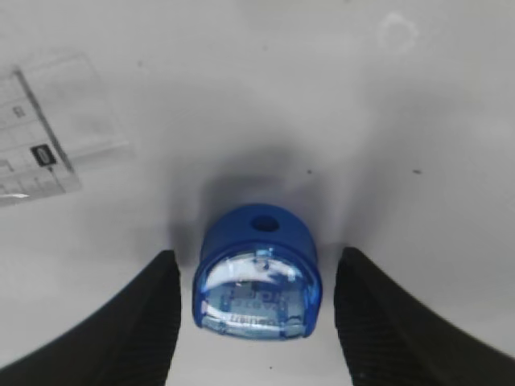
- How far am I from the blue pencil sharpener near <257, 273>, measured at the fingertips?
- 15 millimetres
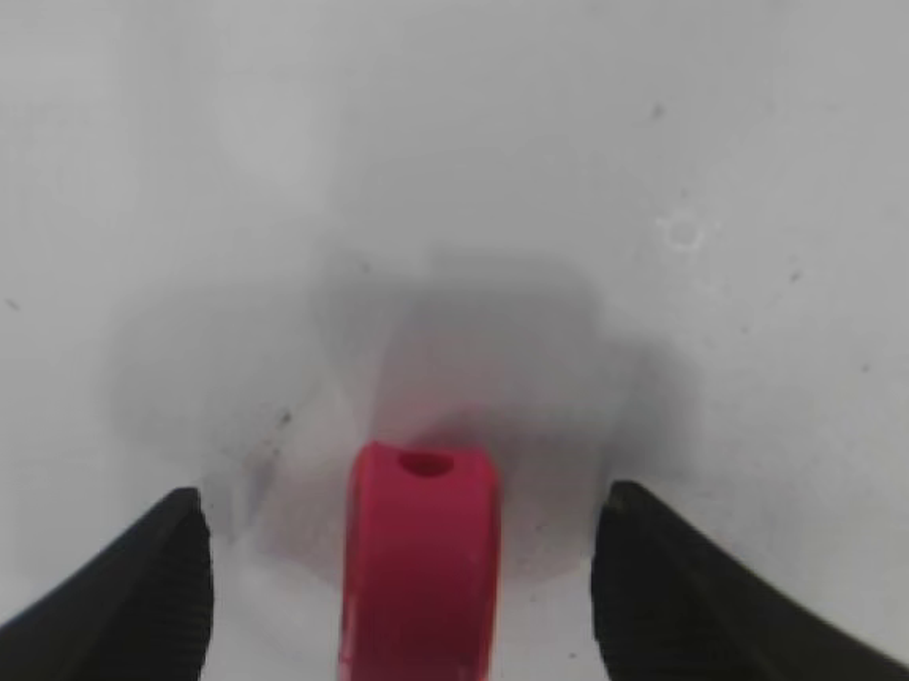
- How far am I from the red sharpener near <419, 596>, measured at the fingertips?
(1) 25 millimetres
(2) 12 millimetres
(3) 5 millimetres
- (1) 25 millimetres
